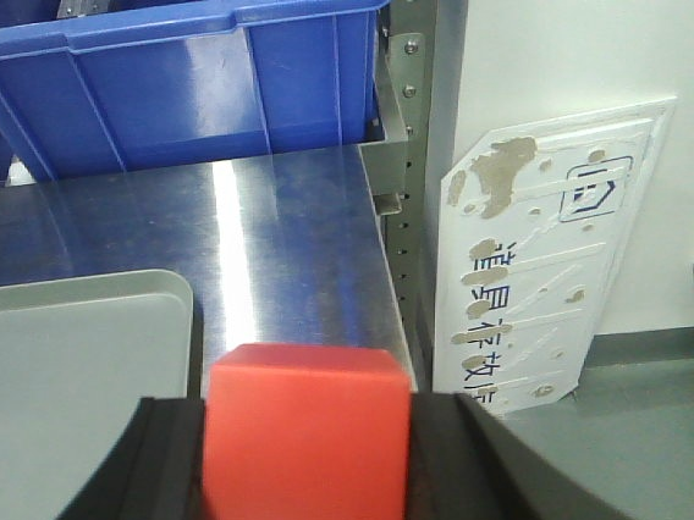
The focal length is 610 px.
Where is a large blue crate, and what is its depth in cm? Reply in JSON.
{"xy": [158, 82], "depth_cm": 48.3}
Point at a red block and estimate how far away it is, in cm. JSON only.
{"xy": [307, 421], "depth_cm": 9.6}
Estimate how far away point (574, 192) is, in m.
0.847
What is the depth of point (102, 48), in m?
0.442
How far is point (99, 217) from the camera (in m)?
0.497
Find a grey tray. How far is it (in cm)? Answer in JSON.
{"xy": [32, 372], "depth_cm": 39.0}
